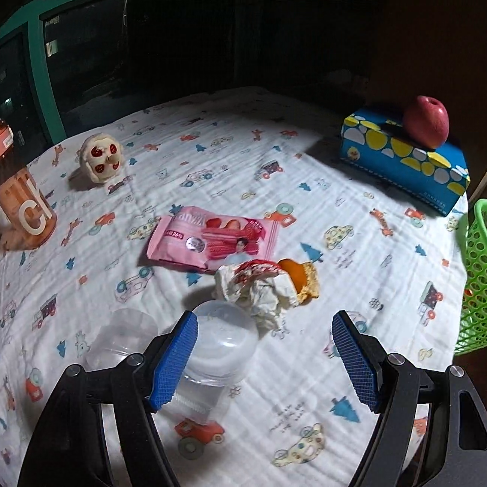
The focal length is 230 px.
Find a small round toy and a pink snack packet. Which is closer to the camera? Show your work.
Small round toy: pixel (100, 163), depth ≈ 27.6 cm
Pink snack packet: pixel (213, 238), depth ≈ 23.8 cm
Depths: 23.8 < 27.6
Answer: pink snack packet
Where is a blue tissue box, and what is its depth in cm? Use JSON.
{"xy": [402, 165], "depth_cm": 28.6}
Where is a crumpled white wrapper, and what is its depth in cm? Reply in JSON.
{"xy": [260, 289], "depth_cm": 15.5}
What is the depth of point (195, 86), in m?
0.53
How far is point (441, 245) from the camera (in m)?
0.25
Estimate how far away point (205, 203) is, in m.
0.29
